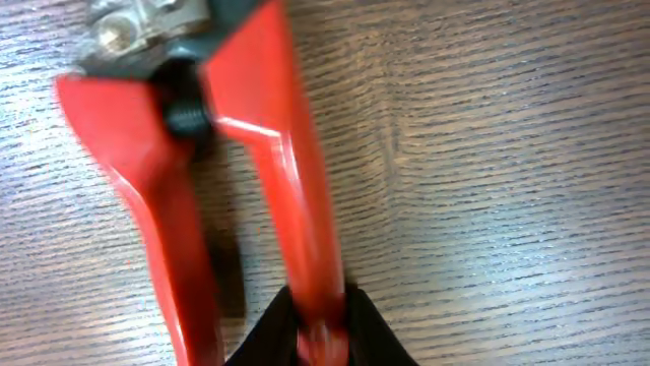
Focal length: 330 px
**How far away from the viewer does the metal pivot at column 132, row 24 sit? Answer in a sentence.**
From where the picture was taken, the metal pivot at column 132, row 24 is about 7.3 cm away.

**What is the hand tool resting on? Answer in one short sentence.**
The hand tool is on a wooden surface.

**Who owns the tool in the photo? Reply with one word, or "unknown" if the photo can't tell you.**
Unknown

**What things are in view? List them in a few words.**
Red-handled hand tool, black gripper tips, wooden surface

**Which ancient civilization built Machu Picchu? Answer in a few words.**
The Inca

